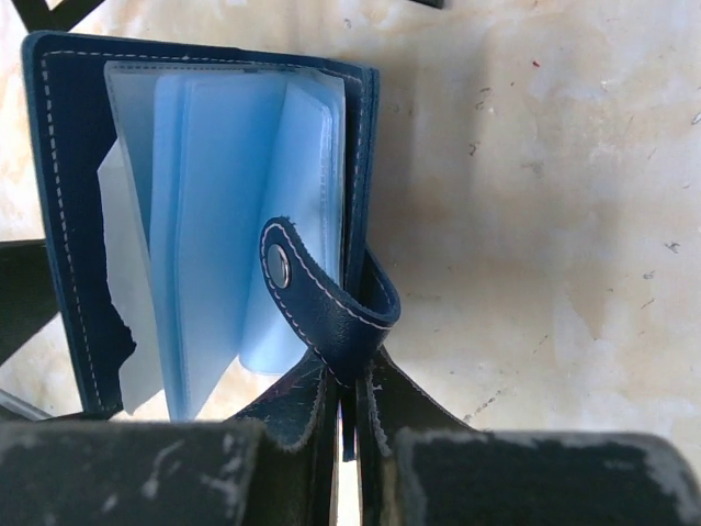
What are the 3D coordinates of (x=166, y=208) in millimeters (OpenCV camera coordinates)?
(-47, -14, 121)

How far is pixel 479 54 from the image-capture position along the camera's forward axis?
0.408ft

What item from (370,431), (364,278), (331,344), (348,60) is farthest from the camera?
(348,60)

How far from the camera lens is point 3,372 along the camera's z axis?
1.403 ft

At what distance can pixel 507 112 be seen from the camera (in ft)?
0.407

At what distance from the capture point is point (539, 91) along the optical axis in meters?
0.118

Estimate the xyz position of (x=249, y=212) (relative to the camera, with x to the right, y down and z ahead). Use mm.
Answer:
(-29, -14, 136)

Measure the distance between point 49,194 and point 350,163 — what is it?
2.79 inches

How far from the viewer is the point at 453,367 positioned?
15.3 cm

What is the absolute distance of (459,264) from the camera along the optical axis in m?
0.143

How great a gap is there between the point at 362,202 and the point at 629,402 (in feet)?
0.292

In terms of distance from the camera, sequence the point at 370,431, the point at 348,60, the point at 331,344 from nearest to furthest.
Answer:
the point at 370,431 < the point at 331,344 < the point at 348,60

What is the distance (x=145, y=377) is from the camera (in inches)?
5.74

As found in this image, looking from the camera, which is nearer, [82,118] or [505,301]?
[82,118]

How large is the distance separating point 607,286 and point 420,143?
0.212 ft

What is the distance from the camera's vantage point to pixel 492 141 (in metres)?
0.128

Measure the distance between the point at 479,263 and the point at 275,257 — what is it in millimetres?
65

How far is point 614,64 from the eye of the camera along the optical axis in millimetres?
107

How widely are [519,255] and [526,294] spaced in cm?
1.2

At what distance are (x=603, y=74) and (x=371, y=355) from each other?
0.085 m

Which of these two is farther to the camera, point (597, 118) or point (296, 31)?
point (296, 31)

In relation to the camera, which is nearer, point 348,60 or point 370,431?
point 370,431

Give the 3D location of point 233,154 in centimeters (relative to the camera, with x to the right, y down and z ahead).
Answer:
(-3.1, -2.8, 12.5)
